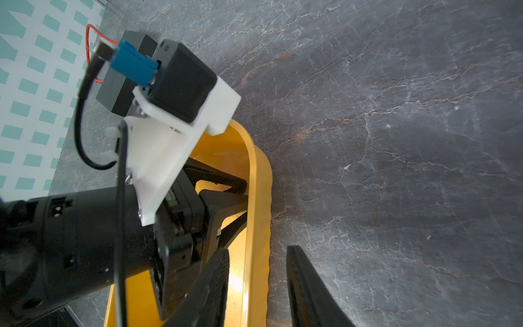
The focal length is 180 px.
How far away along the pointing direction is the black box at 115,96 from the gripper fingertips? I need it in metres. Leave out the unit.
0.319

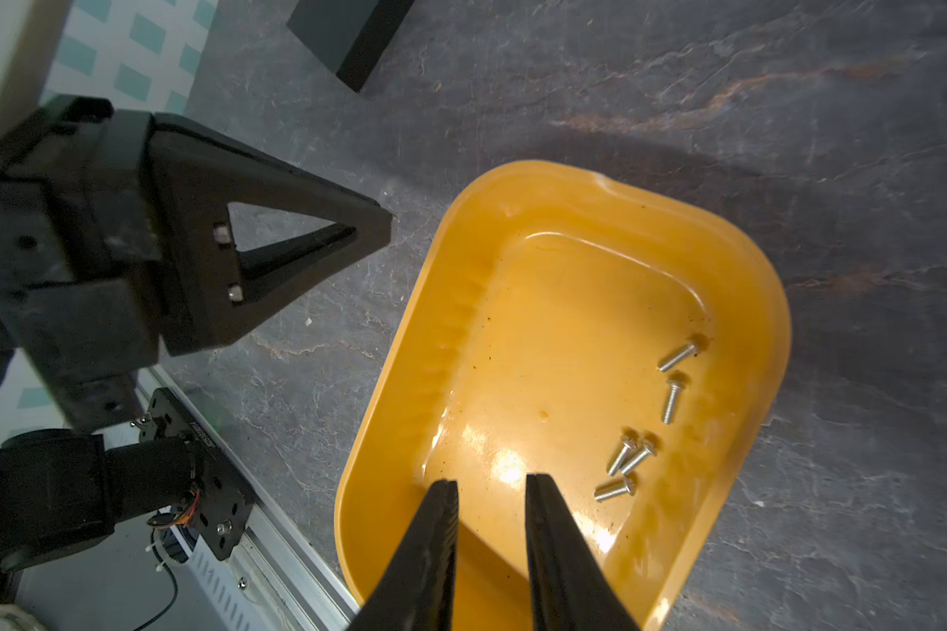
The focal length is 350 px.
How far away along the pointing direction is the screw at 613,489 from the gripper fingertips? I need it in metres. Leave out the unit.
0.079

